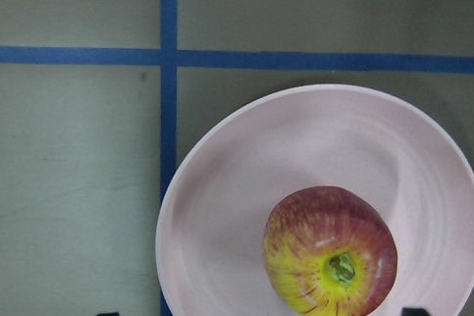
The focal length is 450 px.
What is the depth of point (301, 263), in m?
0.227
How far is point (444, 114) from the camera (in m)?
0.282
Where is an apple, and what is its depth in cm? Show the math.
Location: (329, 245)
Opposite edges: (263, 254), (396, 254)
Size in the image = 396 - 263 = 133 px
Actual size ≈ 6.8 cm
Distance = focal length × actual size / size in the image = 450 × 6.8 / 133 = 23.0 cm
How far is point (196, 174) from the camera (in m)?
0.272
